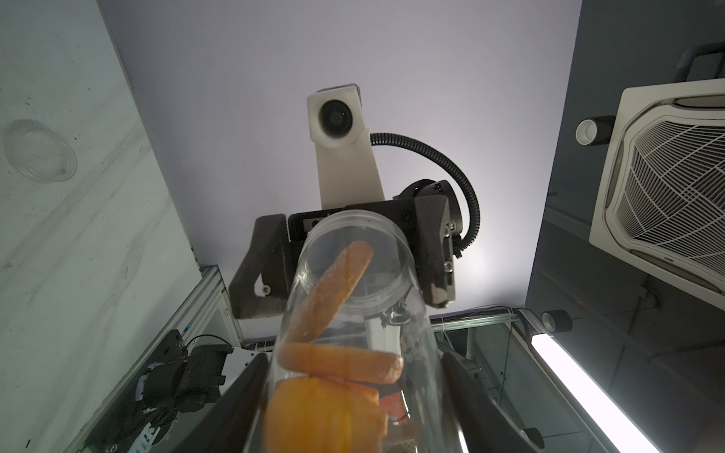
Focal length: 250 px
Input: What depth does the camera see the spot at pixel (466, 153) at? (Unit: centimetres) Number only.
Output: 64.7
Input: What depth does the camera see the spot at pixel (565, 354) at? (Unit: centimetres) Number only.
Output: 65.7
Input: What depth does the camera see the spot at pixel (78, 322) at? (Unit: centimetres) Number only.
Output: 35.7
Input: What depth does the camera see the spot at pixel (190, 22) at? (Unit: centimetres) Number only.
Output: 51.5
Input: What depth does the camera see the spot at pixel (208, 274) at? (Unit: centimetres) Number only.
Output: 68.7
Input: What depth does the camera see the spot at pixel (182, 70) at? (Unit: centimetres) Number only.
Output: 54.4
